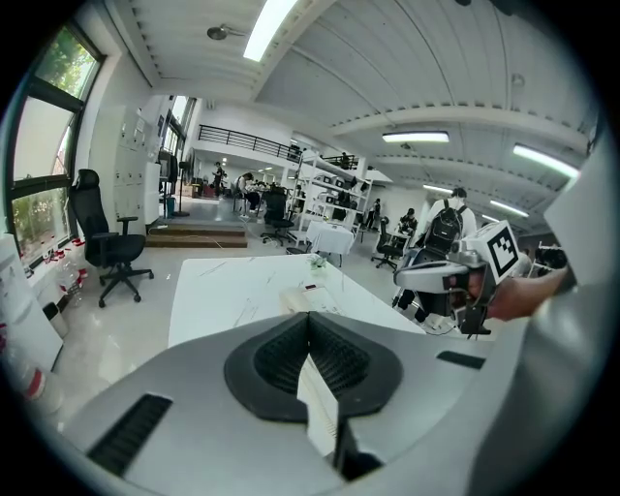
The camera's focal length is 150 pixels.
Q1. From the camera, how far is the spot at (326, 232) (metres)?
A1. 2.29

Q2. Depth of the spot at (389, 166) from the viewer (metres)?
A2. 4.05

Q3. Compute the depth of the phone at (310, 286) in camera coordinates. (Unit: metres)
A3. 0.45

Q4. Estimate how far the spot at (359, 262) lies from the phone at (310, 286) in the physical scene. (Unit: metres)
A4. 2.90

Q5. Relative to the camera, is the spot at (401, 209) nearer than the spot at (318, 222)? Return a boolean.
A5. False

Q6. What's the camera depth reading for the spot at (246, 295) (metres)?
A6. 0.43

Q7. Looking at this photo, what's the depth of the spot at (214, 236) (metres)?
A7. 2.33

